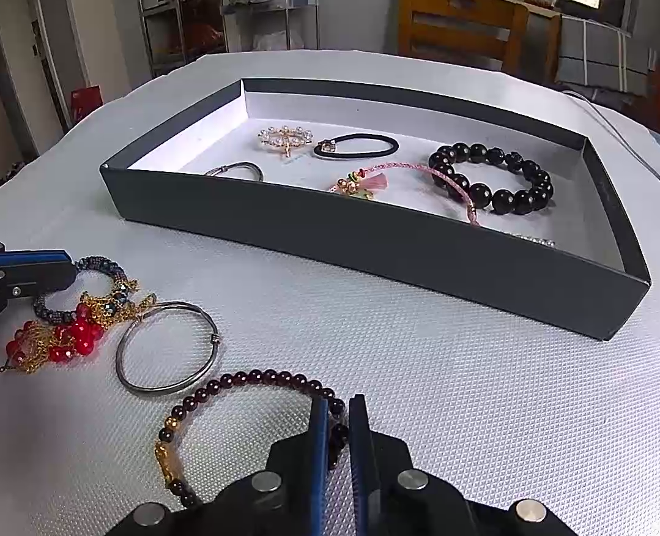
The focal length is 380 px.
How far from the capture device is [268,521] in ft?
0.194

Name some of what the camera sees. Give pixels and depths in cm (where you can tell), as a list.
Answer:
- red beads (67, 339): 14.7 cm
- black bead bracelet (492, 177)
- black hair tie (358, 146)
- pearl brooch (287, 138): 27.6 cm
- metal bangle (168, 348)
- pink cord bracelet (419, 177)

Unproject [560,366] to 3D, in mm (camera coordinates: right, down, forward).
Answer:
(100, 39, 136)

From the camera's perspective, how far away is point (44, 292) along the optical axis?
17.8 cm

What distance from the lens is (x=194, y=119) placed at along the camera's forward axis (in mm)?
267

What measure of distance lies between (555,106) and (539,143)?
0.793 ft

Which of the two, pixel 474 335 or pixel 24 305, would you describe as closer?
pixel 474 335

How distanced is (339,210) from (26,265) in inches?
6.52

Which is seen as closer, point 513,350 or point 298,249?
point 513,350

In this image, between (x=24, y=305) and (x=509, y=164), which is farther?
(x=509, y=164)

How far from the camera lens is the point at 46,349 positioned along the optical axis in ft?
0.474

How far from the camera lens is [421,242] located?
0.152m

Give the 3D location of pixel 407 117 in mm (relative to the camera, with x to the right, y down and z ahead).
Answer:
(61, -122, 280)

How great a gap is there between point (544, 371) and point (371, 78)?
1.366 ft

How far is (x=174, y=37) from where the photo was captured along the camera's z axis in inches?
80.52

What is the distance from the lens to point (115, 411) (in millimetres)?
126

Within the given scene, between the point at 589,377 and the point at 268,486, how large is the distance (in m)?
0.143

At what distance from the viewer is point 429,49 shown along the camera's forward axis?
107.3 cm
